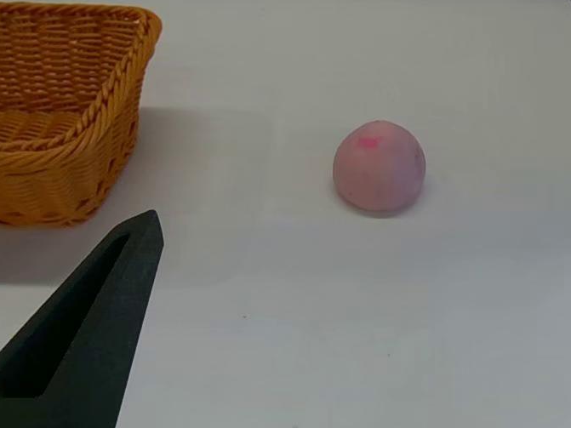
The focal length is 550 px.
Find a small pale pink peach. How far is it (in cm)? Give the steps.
Location: (379, 167)
Opposite edges: (368, 213), (391, 122)
Span in the image = √((391 − 368)² + (213 − 122)²) = 94 px
True span ≈ 6.3 cm
Distance = focal length × true span / span in the image = 550 × 6.3 / 94 = 36.9 cm
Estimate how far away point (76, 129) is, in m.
0.32
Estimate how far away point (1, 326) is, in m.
0.31
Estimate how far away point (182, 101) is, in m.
0.49
